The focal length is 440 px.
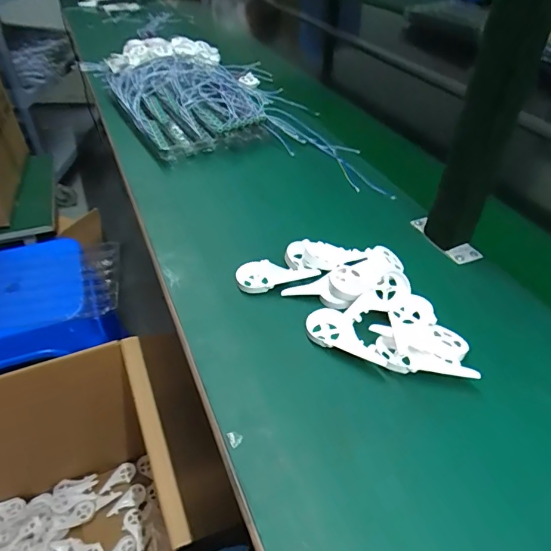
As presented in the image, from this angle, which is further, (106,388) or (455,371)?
(106,388)

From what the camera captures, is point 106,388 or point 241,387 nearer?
point 241,387

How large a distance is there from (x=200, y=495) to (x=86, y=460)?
515 millimetres

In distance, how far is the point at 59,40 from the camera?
71.14 inches

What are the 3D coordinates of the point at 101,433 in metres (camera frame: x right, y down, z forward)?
(-0.395, 0.360, 1.000)

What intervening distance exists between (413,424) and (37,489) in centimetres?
95.9

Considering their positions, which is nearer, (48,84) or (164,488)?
(164,488)

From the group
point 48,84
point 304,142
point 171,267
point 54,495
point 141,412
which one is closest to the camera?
point 171,267

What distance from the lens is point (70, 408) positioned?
90.3 centimetres

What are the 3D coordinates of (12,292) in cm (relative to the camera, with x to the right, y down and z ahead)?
(-55.0, 3.6, 92.2)

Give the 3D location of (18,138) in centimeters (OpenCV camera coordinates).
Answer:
(-66.7, -35.6, 114.5)

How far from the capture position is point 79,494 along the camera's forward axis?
3.347 ft

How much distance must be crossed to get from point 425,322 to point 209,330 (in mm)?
230

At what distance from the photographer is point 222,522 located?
2.072 ft

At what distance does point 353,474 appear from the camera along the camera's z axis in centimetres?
37.6

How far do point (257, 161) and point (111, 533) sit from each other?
864mm

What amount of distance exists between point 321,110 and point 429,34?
0.46 m

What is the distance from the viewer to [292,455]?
14.79 inches

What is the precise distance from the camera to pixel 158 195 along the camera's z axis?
0.76 meters

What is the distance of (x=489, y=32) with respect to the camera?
0.44 m

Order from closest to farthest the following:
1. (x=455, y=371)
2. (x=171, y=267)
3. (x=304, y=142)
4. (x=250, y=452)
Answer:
(x=250, y=452) < (x=455, y=371) < (x=171, y=267) < (x=304, y=142)

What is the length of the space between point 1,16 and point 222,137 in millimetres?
1390

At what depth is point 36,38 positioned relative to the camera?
67.45 inches
